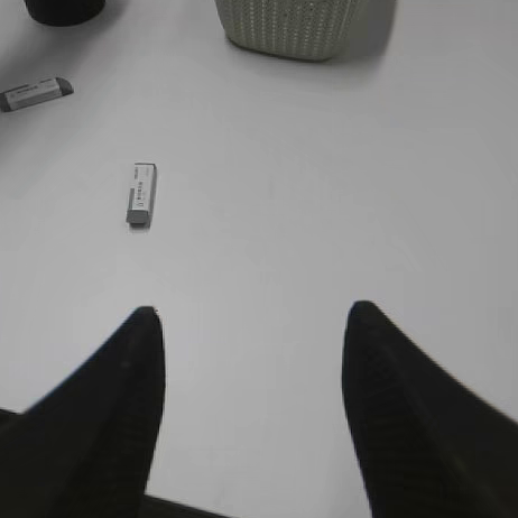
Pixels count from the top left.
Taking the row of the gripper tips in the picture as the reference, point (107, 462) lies below it.
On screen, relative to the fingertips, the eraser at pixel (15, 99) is higher.
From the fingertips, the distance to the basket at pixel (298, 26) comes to 16 inches.
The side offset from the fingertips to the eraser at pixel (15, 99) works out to 8 inches to the left.
